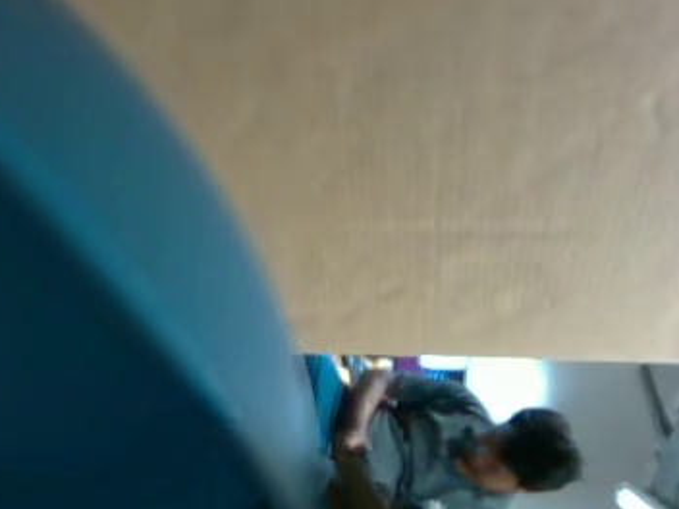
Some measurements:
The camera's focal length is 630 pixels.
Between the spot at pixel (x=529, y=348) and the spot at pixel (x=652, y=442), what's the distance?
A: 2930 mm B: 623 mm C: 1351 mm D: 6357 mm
A
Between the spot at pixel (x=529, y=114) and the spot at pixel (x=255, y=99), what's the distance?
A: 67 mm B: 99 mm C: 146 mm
C
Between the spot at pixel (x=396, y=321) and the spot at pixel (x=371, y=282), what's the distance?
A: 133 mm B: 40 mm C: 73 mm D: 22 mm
B
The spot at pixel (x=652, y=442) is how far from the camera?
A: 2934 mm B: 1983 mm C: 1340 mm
A
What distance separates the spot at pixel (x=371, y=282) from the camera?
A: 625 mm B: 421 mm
B
